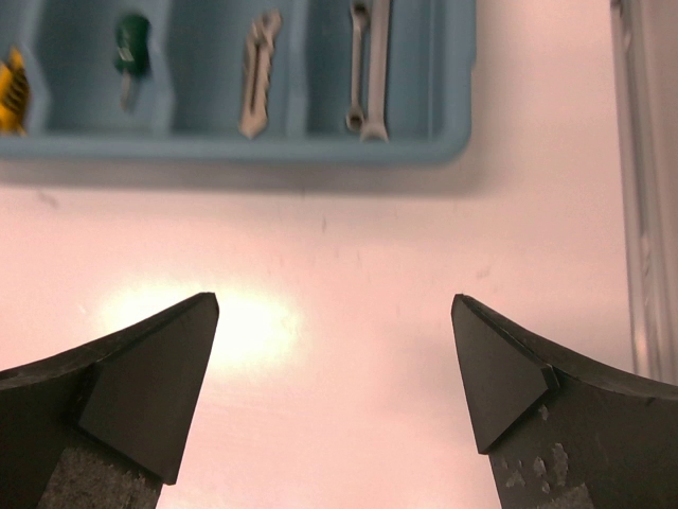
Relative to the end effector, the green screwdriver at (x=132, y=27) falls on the left.
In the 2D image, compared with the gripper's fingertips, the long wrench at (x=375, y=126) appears higher.
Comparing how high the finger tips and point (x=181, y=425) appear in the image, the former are higher.
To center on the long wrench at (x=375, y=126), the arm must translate right.
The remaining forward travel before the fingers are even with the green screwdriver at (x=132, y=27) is 346 mm.
